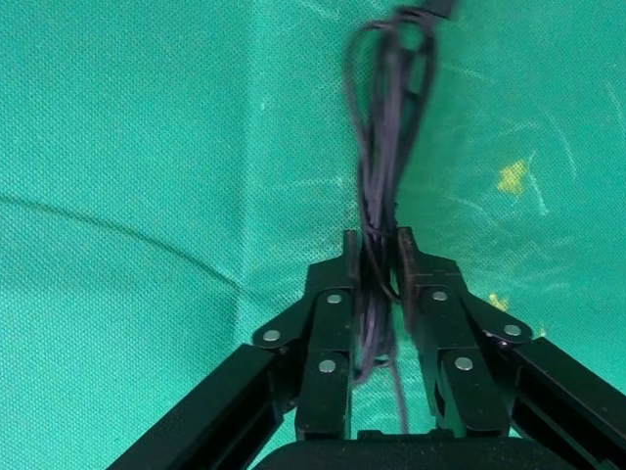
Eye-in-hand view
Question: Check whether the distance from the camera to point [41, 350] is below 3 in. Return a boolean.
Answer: false

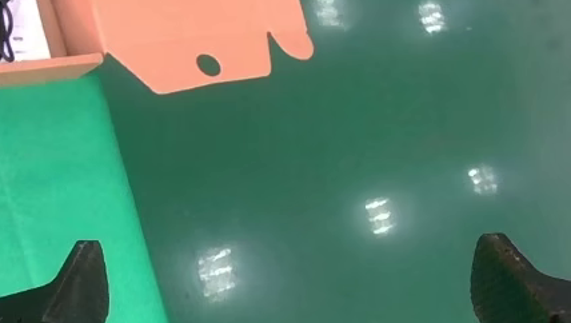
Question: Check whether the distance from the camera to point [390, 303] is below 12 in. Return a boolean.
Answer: false

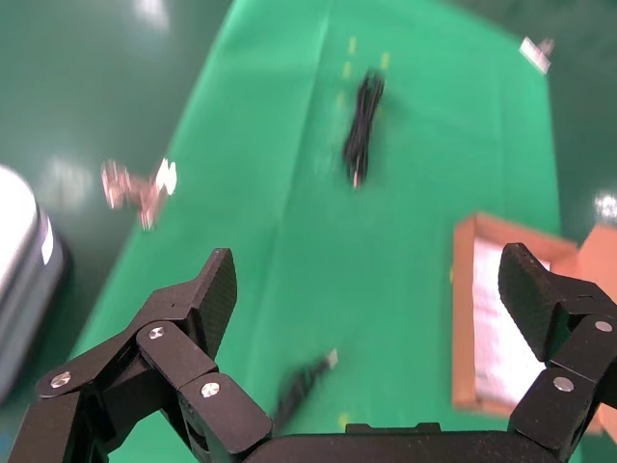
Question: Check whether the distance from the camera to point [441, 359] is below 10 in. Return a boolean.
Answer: false

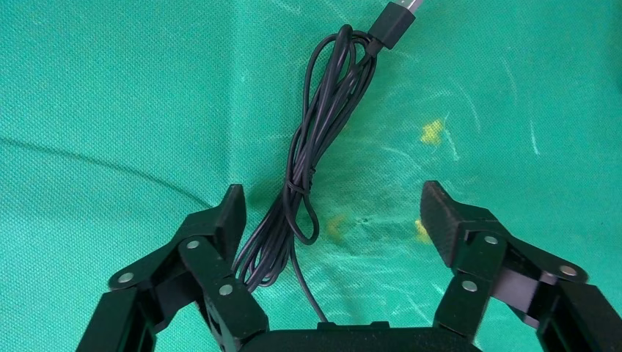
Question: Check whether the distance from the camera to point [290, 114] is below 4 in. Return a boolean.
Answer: false

